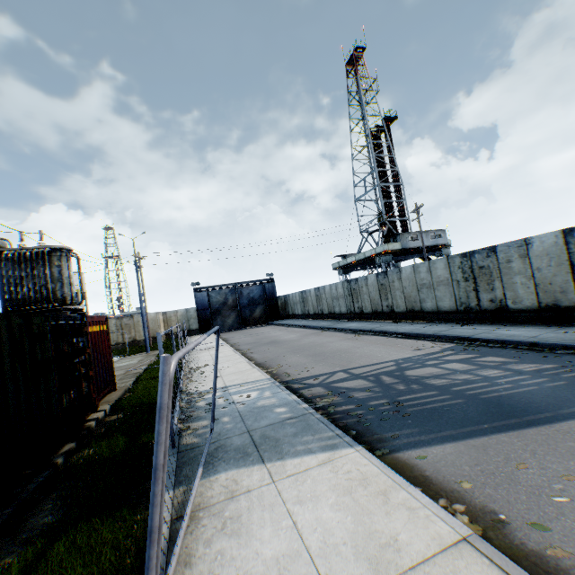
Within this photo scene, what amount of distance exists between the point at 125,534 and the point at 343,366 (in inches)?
319

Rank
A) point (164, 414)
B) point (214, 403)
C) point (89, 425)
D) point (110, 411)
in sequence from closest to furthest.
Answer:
point (164, 414) → point (214, 403) → point (89, 425) → point (110, 411)

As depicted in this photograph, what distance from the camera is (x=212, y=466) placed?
4605mm

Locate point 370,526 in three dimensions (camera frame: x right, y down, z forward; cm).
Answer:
(86, 246, 297)

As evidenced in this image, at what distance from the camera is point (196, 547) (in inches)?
120

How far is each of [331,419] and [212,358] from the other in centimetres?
1106

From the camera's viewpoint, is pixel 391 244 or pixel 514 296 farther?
pixel 391 244

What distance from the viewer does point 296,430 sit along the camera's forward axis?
5.40 m

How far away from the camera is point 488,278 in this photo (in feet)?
42.7

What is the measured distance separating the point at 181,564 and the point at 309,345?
13.5m

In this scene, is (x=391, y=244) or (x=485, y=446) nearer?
(x=485, y=446)

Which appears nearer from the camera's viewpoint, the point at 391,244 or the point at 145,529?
the point at 145,529

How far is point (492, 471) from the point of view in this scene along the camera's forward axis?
3773 mm

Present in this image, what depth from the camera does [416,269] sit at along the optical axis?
55.7 feet

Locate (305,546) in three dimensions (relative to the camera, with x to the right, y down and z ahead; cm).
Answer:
(18, 256, 284)

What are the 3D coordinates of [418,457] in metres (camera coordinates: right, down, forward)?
(1.96, 2.55, 4.31)

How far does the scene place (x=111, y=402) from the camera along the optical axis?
975 cm

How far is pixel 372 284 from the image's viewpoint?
69.5 ft

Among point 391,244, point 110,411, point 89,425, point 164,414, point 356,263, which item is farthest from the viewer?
point 356,263

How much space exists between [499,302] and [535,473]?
11.1m

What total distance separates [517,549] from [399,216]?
40.9 meters

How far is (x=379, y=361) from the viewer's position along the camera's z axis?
33.6ft

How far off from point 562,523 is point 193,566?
3.70 m
